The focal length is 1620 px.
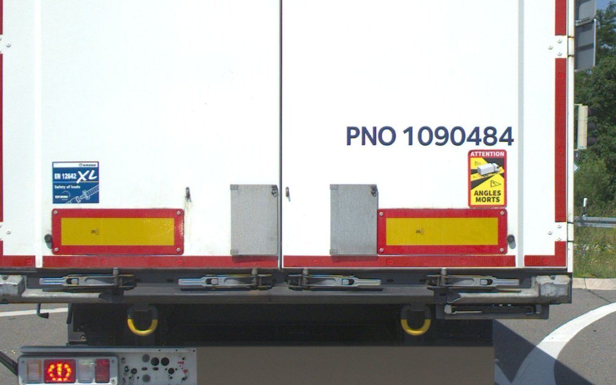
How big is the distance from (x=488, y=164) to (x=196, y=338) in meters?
2.78

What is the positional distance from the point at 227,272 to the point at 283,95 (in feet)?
2.97

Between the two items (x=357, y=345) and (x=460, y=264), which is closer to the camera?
(x=460, y=264)

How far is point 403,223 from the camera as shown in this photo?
703 centimetres

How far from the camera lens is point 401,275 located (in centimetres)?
696

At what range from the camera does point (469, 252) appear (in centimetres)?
699

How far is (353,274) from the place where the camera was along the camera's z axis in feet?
22.8

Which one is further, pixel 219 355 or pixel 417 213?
pixel 219 355

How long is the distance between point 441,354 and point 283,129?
2.60m

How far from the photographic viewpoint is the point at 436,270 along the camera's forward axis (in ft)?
23.0

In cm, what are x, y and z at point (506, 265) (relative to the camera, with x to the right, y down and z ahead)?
(86, 31, 701)

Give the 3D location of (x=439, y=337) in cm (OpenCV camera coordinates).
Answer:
(78, 85, 950)

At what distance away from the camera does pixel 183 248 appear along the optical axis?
22.9ft

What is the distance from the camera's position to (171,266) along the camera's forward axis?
698 centimetres

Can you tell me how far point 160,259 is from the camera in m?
6.96

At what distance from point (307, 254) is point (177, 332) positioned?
1.63m

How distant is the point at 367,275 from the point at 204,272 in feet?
2.30

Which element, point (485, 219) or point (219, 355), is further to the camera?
point (219, 355)

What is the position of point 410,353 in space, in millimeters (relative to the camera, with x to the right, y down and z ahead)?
(561, 878, 8899)

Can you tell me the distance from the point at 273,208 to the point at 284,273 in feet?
1.20

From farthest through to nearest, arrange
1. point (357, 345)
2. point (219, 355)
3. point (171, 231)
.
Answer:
point (357, 345) → point (219, 355) → point (171, 231)

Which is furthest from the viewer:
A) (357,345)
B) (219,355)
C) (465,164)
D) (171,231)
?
(357,345)

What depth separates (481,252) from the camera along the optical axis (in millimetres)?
6988
